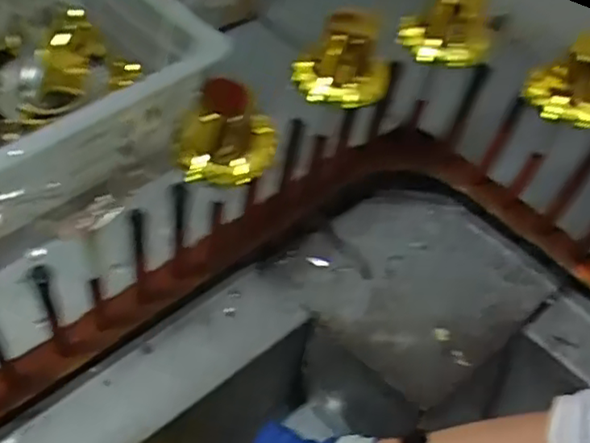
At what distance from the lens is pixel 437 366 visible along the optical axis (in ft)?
2.37

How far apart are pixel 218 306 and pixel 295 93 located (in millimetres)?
250

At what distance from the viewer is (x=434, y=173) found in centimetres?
94.7

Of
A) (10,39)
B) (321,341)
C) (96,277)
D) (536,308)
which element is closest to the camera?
(96,277)

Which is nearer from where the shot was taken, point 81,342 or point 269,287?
point 81,342

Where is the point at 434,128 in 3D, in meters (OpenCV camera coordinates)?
(0.194, -0.128, 0.952)

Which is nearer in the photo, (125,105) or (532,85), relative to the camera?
(532,85)

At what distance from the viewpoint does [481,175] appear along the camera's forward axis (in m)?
0.92

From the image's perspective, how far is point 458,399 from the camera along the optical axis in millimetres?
717

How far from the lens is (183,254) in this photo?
0.73 meters

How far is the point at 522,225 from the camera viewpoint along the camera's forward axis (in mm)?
891

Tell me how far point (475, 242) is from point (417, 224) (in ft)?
0.25

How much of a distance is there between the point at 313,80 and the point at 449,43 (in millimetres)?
188

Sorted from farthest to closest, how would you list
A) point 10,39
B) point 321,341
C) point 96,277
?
point 10,39 → point 321,341 → point 96,277

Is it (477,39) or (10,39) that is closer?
(477,39)

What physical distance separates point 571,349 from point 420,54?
39.8cm

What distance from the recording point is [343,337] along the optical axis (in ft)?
2.43

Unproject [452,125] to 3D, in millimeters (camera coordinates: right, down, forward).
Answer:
(213, -129, 930)

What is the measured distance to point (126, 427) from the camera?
0.64 m

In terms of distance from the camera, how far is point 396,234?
2.857 feet

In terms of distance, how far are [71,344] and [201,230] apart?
0.723ft

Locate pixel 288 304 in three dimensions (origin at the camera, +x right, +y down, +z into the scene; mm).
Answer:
(-8, 102, 772)

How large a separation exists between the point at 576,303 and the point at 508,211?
0.15 meters
